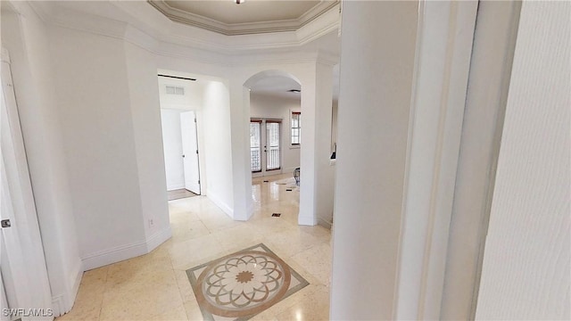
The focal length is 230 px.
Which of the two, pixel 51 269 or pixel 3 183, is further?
pixel 51 269

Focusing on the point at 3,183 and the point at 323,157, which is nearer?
the point at 3,183

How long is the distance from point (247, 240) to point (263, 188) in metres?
2.84

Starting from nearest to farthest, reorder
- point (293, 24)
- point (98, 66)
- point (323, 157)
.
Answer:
point (98, 66) → point (293, 24) → point (323, 157)

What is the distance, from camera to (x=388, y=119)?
574mm

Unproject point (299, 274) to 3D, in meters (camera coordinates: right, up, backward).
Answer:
(0.14, -1.16, -2.35)

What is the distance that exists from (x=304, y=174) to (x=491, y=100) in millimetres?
3121

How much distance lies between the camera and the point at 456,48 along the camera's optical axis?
0.36m

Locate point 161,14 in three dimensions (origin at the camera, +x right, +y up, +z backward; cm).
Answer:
(-134, 158, -249)

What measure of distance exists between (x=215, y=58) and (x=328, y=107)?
1.76 m

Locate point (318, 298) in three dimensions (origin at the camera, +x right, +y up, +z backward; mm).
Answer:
(295, -1217, -2029)

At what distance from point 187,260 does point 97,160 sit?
142cm

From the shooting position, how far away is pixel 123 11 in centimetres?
206

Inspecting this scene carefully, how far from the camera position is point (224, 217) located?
3.87 m

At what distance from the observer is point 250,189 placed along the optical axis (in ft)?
12.4

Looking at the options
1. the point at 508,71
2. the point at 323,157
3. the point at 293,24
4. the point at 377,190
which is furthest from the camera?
the point at 323,157

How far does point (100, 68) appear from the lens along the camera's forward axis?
2232 mm

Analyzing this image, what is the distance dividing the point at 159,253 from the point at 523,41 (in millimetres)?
3276

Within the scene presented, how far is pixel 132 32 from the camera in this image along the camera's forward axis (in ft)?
7.74

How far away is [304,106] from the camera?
3273 mm

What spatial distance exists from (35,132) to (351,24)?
2235 mm

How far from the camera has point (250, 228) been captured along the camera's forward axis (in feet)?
11.2
